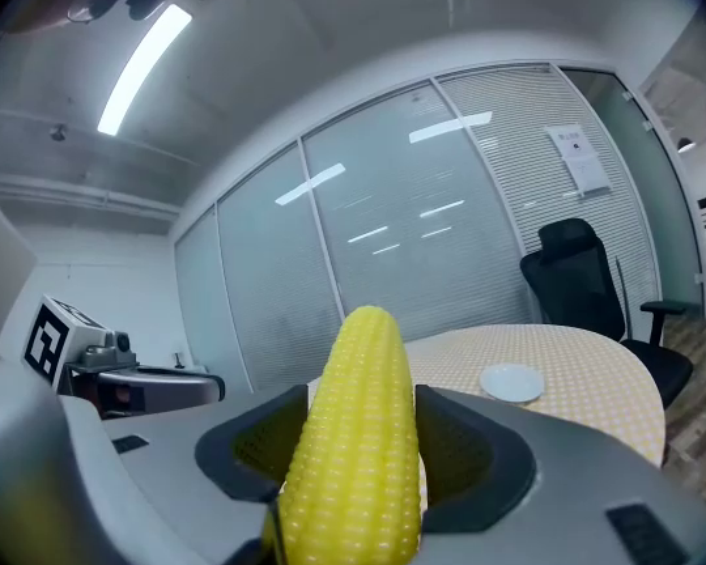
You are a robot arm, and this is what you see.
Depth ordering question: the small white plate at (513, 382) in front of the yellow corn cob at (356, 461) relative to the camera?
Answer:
No
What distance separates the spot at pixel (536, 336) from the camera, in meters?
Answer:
0.472
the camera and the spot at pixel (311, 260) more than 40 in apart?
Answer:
Yes
